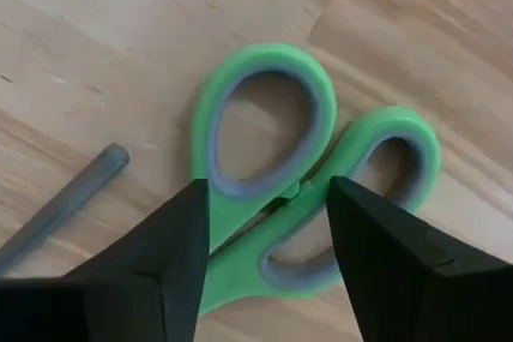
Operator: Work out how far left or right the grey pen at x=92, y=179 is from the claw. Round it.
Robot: Left: 5 cm.
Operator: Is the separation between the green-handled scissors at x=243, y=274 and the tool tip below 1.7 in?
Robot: Yes.
